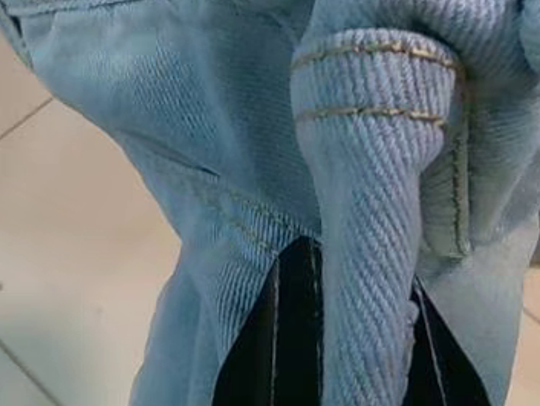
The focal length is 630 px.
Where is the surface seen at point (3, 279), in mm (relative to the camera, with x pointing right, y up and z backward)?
(-388, -110, -926)

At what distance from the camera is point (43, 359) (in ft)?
2.925

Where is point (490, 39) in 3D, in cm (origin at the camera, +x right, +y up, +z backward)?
(2.5, 1.9, -6.9)

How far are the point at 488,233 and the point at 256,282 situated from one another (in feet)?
0.139

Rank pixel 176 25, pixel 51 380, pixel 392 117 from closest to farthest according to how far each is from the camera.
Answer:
pixel 392 117, pixel 176 25, pixel 51 380

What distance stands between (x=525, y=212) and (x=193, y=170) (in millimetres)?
65

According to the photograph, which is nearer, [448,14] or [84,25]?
[448,14]

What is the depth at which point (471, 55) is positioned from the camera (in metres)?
0.070

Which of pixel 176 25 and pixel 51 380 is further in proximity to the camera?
pixel 51 380

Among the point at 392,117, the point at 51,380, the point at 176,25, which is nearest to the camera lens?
the point at 392,117

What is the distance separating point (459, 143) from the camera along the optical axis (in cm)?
8.5

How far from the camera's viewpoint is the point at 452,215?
0.102m

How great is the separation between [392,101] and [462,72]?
1.2cm

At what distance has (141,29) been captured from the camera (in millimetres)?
112

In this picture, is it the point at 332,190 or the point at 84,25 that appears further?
the point at 84,25

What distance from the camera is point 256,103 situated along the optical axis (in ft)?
0.338

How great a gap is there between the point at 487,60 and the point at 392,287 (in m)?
0.029

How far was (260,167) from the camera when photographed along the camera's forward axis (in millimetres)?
109

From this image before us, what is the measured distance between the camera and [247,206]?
11.3cm

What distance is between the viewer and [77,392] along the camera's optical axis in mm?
881

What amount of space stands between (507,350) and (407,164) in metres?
0.084

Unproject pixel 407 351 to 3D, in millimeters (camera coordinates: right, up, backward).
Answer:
(15, -16, -70)
